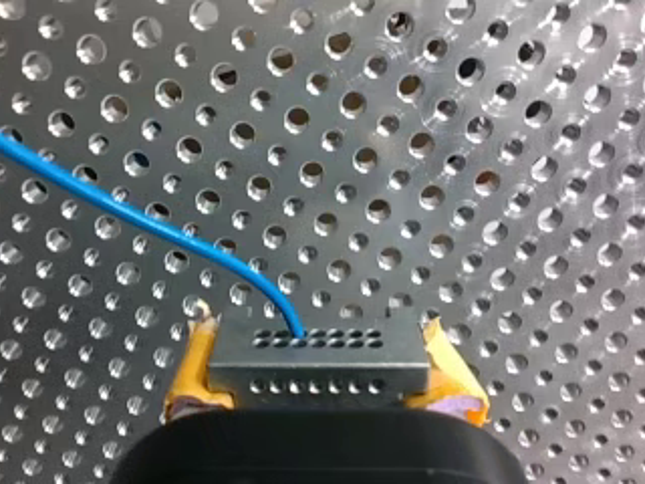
<question>Can you measure the perforated metal counter near (529, 202) to pixel (404, 168), in centimetres? Return JSON.</question>
<answer>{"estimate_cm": 4.8}</answer>
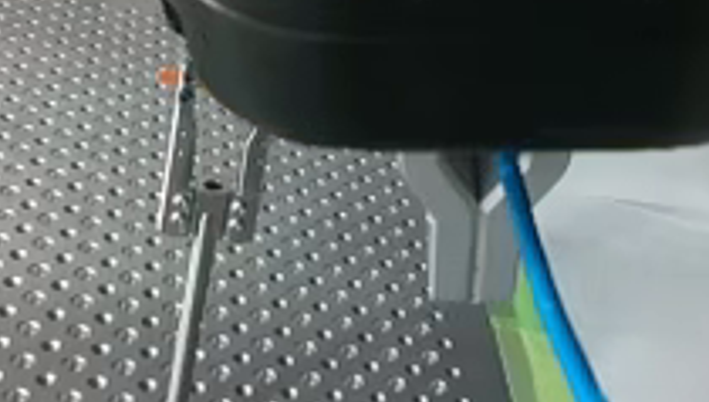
<question>Can you measure pixel (106, 238) to pixel (129, 92), in centimetres? Return JSON.</question>
<answer>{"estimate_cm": 14.7}</answer>
